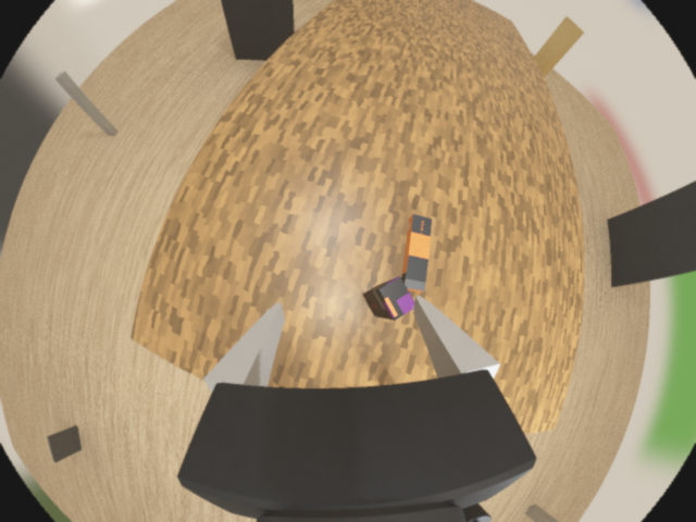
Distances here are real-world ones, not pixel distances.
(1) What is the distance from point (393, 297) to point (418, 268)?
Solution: roughly 0.104 metres
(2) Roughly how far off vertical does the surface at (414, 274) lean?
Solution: roughly 90 deg
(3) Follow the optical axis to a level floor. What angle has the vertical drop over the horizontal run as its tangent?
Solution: roughly 78 deg
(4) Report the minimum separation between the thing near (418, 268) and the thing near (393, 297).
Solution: roughly 0.023 metres
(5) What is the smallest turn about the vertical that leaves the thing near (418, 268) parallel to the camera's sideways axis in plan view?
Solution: roughly 80 deg
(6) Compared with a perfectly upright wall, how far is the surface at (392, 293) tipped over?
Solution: roughly 90 deg
